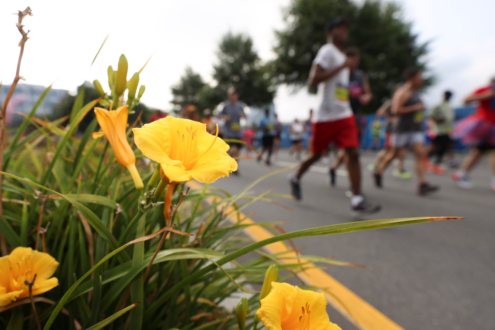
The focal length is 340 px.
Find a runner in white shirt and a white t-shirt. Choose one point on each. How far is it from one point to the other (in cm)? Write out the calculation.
Runner in white shirt: at (334, 114), depth: about 293.6 cm
White t-shirt: at (332, 86), depth: about 298.1 cm
Offset across the image: about 24.6 cm
Depth offset = 298.1 - 293.6 = 4.5 cm
Straight-line distance = sqrt(offset across the image^2 + depth offset^2) = sqrt(24.6^2 + 4.5^2) = 25.0 cm
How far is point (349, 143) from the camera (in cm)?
281.6
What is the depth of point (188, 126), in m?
0.712
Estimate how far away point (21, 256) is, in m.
0.765
